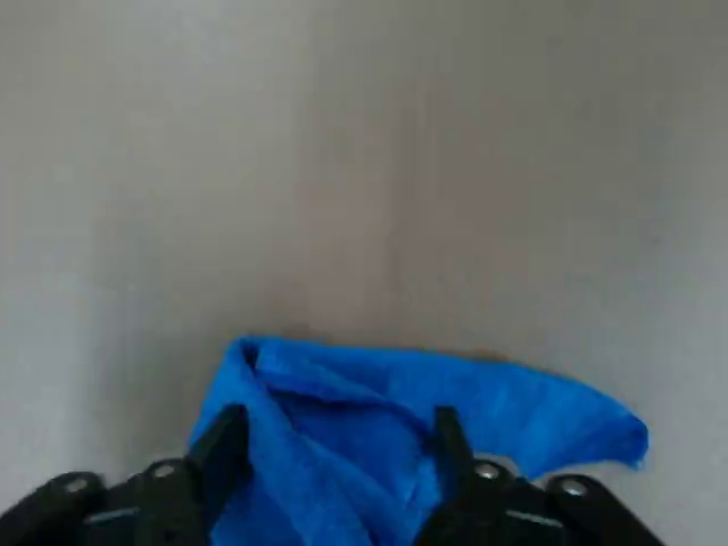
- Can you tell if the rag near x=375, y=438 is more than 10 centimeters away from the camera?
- yes
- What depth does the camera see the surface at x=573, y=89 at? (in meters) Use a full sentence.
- Measured from the camera, the surface at x=573, y=89 is 0.166 meters away.
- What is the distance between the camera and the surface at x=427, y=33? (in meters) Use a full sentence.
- The surface at x=427, y=33 sits 0.159 meters from the camera.
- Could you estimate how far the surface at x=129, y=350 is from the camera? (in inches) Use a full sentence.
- Along the camera's viewing axis, the surface at x=129, y=350 is 6.1 inches out.
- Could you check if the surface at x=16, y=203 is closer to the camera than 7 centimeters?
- no
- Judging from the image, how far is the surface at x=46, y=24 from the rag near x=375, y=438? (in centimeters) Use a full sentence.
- The rag near x=375, y=438 lies at a distance from the surface at x=46, y=24 of about 17.9 centimeters.
